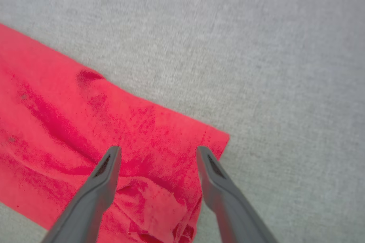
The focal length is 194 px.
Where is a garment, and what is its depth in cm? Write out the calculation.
Location: (21, 118)
Opposite edges: (9, 206), (78, 63)
Size in the image = √((78 − 9)² + (206 − 63)²) = 159 px
True size ≈ 13.9 cm
Distance = focal length × true size ÷ size in the image = 194 × 13.9 ÷ 159 = 17.0 cm
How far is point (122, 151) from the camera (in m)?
0.153
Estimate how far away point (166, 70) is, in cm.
16.1
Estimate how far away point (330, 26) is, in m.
0.155
